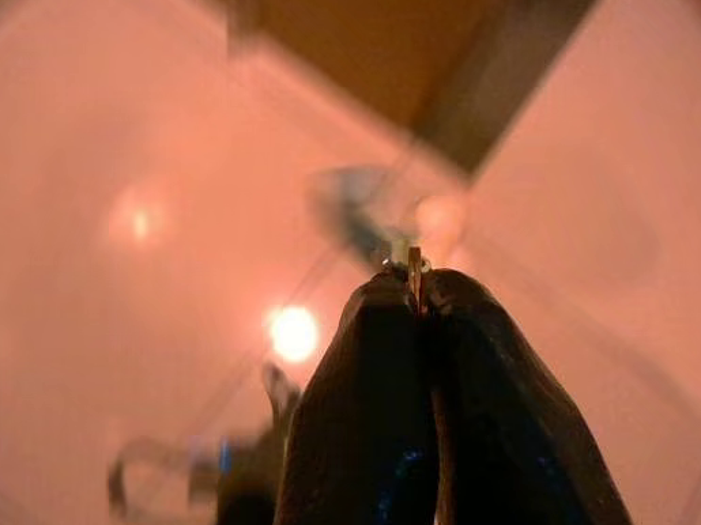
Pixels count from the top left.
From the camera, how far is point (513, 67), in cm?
About 79.1 cm.
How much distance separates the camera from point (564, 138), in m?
About 0.783 m.
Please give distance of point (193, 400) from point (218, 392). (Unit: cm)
About 3.0 cm.
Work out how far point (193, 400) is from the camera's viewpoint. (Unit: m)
About 0.684 m.
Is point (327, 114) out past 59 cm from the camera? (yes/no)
Yes.
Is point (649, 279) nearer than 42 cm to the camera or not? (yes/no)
No.
